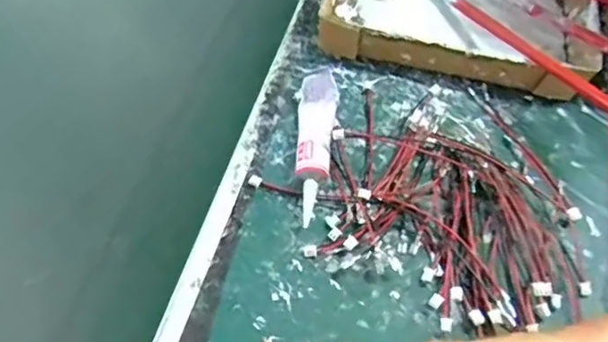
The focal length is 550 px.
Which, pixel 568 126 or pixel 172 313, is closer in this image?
pixel 172 313

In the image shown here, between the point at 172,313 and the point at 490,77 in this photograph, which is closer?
the point at 172,313

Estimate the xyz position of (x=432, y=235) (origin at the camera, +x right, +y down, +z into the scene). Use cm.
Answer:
(9.1, 4.6, 39.2)

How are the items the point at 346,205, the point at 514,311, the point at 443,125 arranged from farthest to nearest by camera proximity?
the point at 443,125 → the point at 346,205 → the point at 514,311

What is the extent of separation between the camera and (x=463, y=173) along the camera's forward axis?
41.3cm

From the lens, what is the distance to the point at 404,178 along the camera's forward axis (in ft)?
1.396

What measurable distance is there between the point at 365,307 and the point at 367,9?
29.9 centimetres

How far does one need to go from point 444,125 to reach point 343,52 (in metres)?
0.116

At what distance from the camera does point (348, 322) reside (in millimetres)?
360

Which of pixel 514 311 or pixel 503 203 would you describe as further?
pixel 503 203

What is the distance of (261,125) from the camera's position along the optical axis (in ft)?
1.481

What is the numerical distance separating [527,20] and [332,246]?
0.999 feet

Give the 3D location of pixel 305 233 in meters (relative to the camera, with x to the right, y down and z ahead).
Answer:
(0.001, 0.045, 0.394)

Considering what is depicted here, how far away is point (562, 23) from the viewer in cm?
49.2

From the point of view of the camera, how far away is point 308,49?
1.656ft

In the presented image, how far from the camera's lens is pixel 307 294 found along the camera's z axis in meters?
0.370

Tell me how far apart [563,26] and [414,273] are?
27.9 cm

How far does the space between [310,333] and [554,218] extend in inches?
7.89

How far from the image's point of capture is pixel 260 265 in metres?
0.378

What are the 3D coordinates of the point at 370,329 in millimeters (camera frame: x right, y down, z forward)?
(43, 103, 359)

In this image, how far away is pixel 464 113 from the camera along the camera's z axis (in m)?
0.465

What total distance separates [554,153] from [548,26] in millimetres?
138

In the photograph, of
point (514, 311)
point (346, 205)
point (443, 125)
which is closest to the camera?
point (514, 311)
